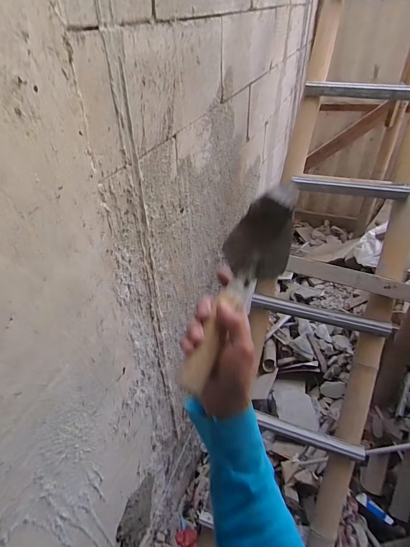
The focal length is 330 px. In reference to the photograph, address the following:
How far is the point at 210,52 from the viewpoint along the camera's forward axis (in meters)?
0.855

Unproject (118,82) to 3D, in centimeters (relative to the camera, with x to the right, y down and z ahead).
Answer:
(-13.8, -30.6, 53.5)

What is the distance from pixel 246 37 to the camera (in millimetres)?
1072

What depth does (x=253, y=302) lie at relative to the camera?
4.217ft

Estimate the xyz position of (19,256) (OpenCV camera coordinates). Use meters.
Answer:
(-0.233, -0.021, 0.420)

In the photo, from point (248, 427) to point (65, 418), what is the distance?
37.4 cm

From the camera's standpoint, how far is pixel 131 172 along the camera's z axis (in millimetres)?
625

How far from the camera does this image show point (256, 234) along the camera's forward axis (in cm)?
43.6

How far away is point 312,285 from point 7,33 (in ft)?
8.030

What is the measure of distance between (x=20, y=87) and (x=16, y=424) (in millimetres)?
445

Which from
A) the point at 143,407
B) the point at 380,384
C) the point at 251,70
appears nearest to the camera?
the point at 143,407

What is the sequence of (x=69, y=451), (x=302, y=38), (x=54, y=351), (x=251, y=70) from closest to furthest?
(x=54, y=351)
(x=69, y=451)
(x=251, y=70)
(x=302, y=38)

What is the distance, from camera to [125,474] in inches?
37.36

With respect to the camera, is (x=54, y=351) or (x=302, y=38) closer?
(x=54, y=351)

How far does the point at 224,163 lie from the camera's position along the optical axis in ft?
3.793

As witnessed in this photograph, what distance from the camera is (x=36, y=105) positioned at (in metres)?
0.393

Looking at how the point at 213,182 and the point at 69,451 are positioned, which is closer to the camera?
the point at 69,451

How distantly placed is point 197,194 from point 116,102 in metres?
0.449

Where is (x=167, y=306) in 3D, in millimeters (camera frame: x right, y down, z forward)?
(-106, 92, 943)

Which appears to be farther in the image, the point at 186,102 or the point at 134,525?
the point at 134,525

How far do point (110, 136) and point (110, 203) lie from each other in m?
0.109

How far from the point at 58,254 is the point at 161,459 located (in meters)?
1.034

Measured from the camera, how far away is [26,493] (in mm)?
540
